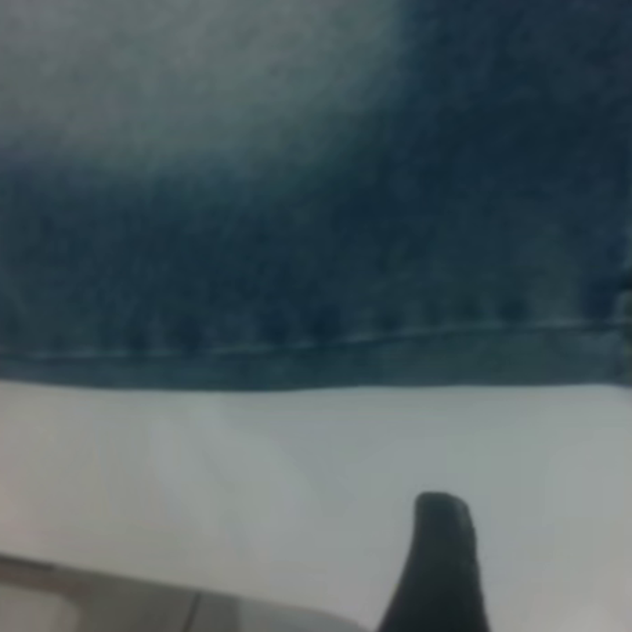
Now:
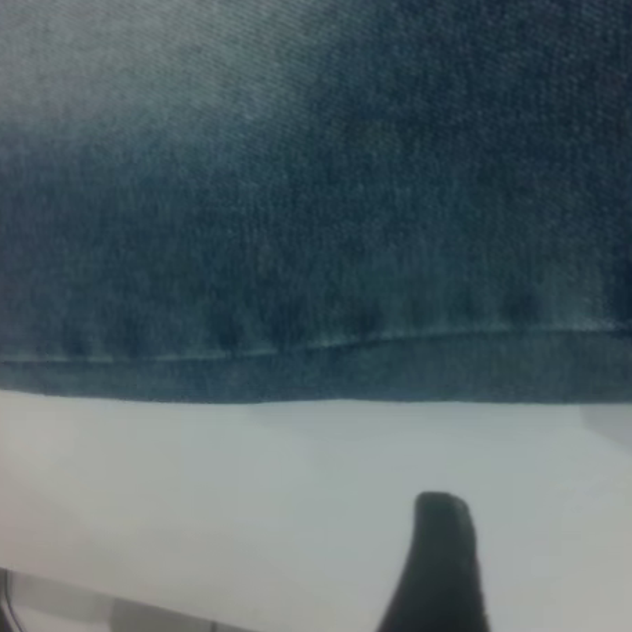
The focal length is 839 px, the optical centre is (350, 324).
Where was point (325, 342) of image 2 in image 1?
[355, 338]
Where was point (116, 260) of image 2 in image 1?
[180, 271]
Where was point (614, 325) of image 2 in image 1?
[584, 323]
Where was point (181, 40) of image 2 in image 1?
[251, 98]
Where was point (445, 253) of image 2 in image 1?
[455, 267]
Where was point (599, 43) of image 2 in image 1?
[576, 114]
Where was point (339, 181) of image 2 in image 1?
[373, 210]
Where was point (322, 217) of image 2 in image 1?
[358, 238]
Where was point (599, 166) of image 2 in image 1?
[575, 203]
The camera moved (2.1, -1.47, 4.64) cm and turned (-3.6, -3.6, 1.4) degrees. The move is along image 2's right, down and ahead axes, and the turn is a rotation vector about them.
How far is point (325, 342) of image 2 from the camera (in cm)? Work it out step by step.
In image 1: (355, 338)
Lens distortion: small
With the camera's turn undone = (355, 338) rotated by (3.6, 3.6, -1.4) degrees = (408, 284)
Parallax in x = 408 - 325 = 83 px
Pixels from centre = 408 - 350 = 58 px
Depth = (focal length * move right - pixels from centre * move ahead) / parallax = (839 * 2.1 - 58 * 4.64) / 83 = (1761.9 - 269.12) / 83 = 1492.78 / 83 = 18.0 cm
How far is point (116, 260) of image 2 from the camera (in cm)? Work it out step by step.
In image 1: (180, 271)
Lens distortion: small
With the camera's turn undone = (180, 271) rotated by (3.6, 3.6, -1.4) degrees = (232, 222)
Parallax in x = 232 - 116 = 116 px
Pixels from centre = 232 - 350 = -118 px
Depth = (focal length * move right - pixels from centre * move ahead) / parallax = (839 * 2.1 - (-118) * 4.64) / 116 = (1761.9 - (-547.52)) / 116 = 2309.42 / 116 = 19.9 cm
